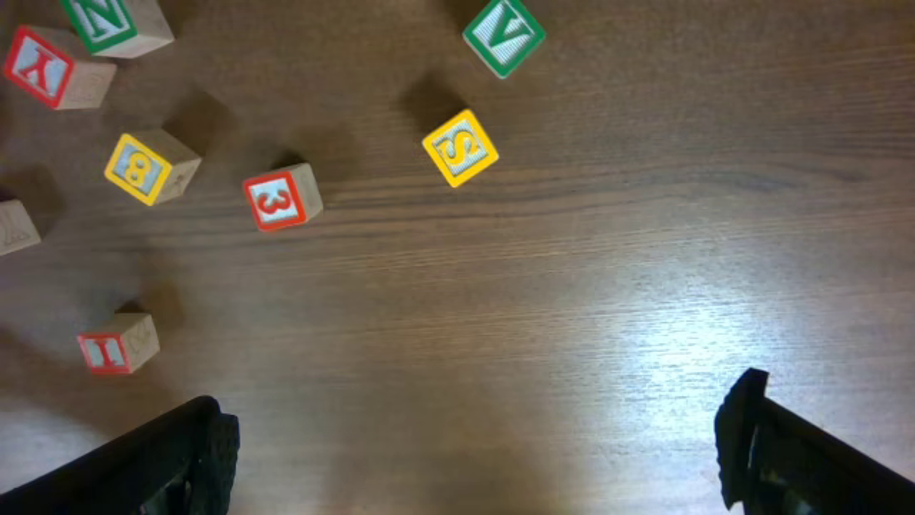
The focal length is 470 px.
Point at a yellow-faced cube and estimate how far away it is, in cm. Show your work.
Pixel: (459, 145)
Edge pixels: (445, 125), (478, 173)
Size in pixels = √((478 - 445)² + (173 - 125)²) = 58 px
Real size ≈ 3.1 cm
Distance = focal length · real size / size in pixels = 470 · 3.1 / 58 = 25.1 cm
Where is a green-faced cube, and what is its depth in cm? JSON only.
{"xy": [122, 26], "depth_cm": 23.1}
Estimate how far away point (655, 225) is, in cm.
28.5
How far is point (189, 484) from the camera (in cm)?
8.2
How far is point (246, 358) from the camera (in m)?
0.33
